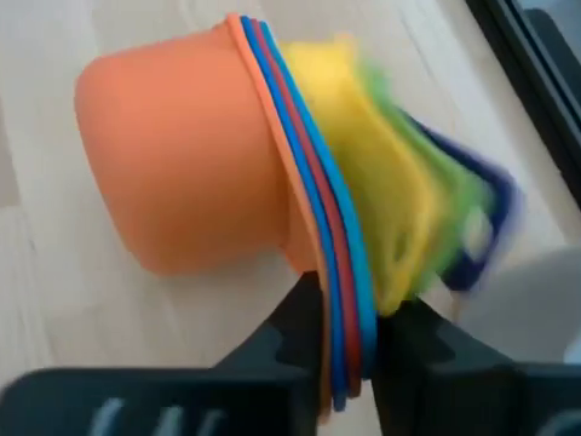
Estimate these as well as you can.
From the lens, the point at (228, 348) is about six inches away.
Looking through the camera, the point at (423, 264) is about three inches away.
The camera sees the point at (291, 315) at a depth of three inches.
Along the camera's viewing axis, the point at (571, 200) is ten inches out.
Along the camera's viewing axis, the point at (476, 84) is ten inches out.
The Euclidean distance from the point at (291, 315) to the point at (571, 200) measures ten inches.
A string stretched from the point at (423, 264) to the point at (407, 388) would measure one inch.
